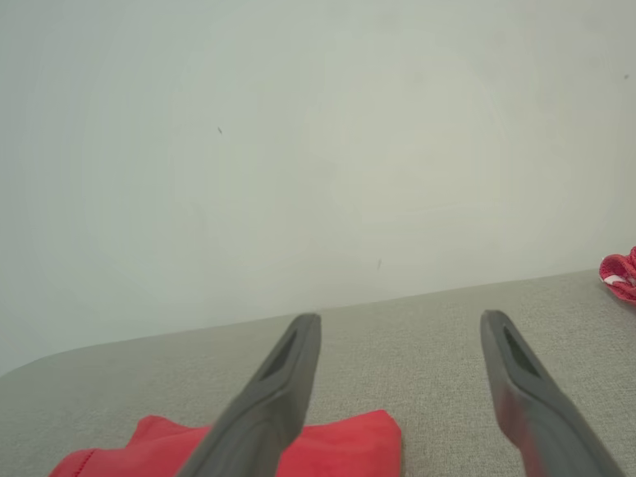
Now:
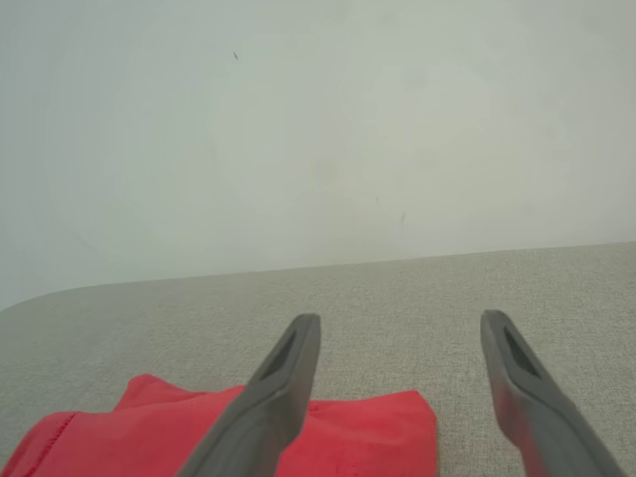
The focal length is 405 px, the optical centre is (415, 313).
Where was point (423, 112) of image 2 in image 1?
[389, 170]
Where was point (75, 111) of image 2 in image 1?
[73, 187]
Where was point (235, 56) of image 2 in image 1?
[219, 133]
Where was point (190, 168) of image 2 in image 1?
[181, 232]
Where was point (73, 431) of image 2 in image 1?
[93, 465]
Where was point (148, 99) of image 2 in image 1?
[141, 174]
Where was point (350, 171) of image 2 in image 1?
[328, 226]
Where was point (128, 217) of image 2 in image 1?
[123, 280]
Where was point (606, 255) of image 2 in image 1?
[554, 285]
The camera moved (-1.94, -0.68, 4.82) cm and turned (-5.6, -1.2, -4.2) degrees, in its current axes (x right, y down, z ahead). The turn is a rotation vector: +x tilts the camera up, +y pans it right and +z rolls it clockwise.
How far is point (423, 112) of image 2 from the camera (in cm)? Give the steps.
Same point in image 1: (389, 170)
Lens distortion: small
Corrected for the turn = (389, 170) rotated by (5.6, 1.2, 4.2) degrees = (409, 123)
Shift in x = 409 - 423 = -14 px
Pixels from centre = 409 - 415 = -6 px
Depth = (focal length · move right - pixels from centre · move ahead) / shift = (405 · (-1.94) - (-6) · 4.82) / (-14) = (-785.7 - (-28.92)) / (-14) = -756.78 / (-14) = 54.1 cm
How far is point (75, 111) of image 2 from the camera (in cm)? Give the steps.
Same point in image 1: (73, 187)
Lens distortion: too large to triangulate
Depth by eye ≈ 58.5 cm
